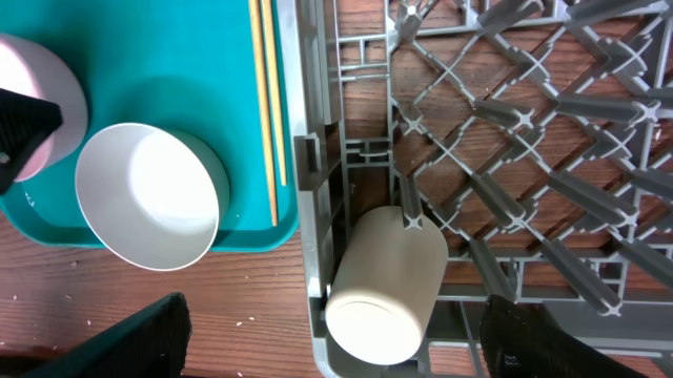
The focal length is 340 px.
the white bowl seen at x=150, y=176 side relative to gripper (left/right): left
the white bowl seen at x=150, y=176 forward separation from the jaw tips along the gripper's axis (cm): 20.6
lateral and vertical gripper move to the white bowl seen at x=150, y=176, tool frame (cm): 16.4 left / 4.6 down
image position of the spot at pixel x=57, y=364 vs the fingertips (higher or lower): lower
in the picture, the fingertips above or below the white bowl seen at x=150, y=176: below
